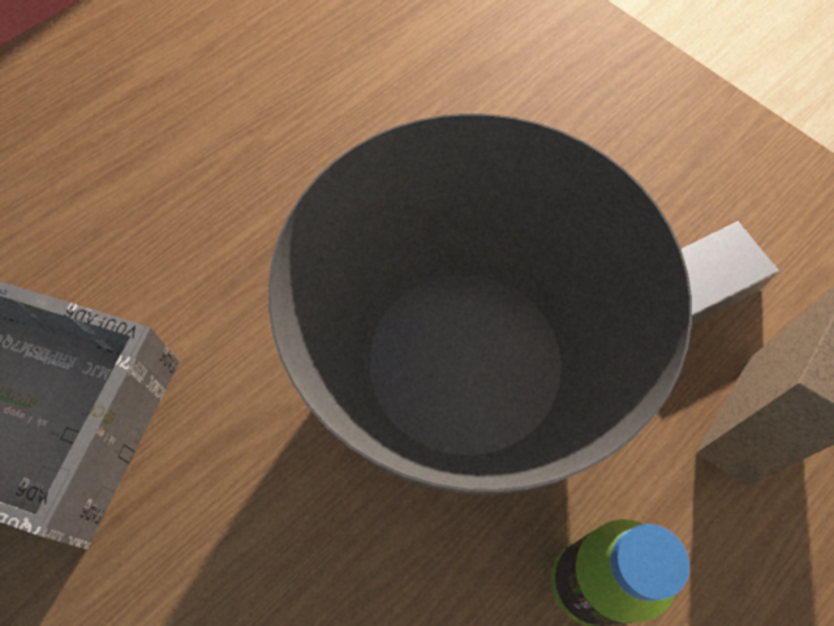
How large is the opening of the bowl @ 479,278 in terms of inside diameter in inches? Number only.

8.3

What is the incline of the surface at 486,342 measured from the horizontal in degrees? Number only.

0

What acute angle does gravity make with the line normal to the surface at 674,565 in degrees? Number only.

0

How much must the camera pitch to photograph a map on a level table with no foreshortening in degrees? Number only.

25

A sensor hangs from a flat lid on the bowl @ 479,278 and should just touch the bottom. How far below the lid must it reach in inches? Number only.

4.5

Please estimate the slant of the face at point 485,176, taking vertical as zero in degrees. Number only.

18

